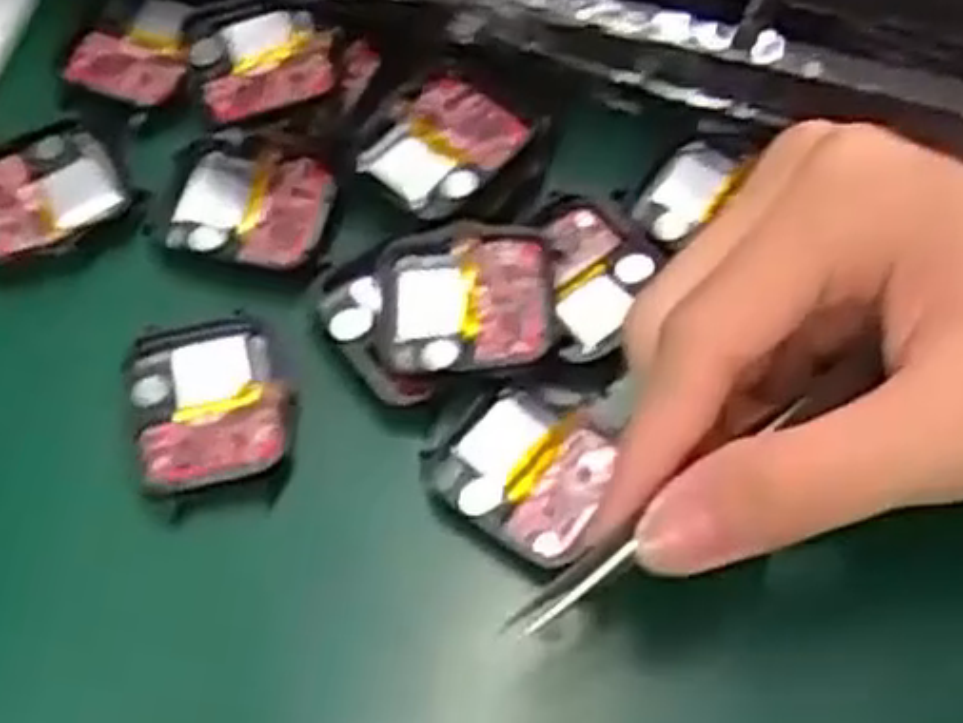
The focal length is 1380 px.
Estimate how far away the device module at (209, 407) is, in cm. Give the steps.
Edges: (208, 322), (207, 490)
Physical size ≈ 4.1 cm
Size in pixels = √((208 − 207)² + (490 − 322)²) = 168 px
Distance from the camera = focal length × physical size ÷ size in pixels = 1380 × 4.1 ÷ 168 = 33.7 cm
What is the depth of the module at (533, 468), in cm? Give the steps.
Edges: (588, 395), (515, 558)
Physical size ≈ 4.2 cm
Size in pixels = √((588 − 515)² + (558 − 395)²) = 179 px
Distance from the camera = focal length × physical size ÷ size in pixels = 1380 × 4.2 ÷ 179 = 32.4 cm
